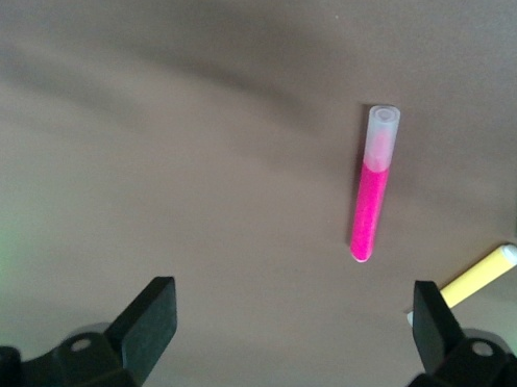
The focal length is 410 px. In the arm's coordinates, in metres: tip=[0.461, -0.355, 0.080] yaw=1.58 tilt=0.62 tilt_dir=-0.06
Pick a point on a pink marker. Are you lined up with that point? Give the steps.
Pink marker: at (385, 117)
Where the gripper would land if it went straight down: (308, 158)
Gap right in the image: about 0.040 m
Gap up in the image: about 0.035 m
Image right, in the arm's axes = (cos(yaw), sin(yaw)) = (cos(1.58), sin(1.58)) = (-0.009, 1.000)
Image up, in the arm's axes = (-sin(yaw), cos(yaw)) = (-1.000, -0.009)
Move = gap right * image right + gap up * image up = 0.040 * (-0.009, 1.000) + 0.035 * (-1.000, -0.009) = (-0.035, 0.040) m
New position = tip + move = (0.461, -0.355) + (-0.035, 0.040) = (0.426, -0.315) m
Length of the move = sqrt((-0.035)^2 + 0.040^2) = 0.053 m
Lined up (within 0.02 m)? 0.053 >= 0.02, so no
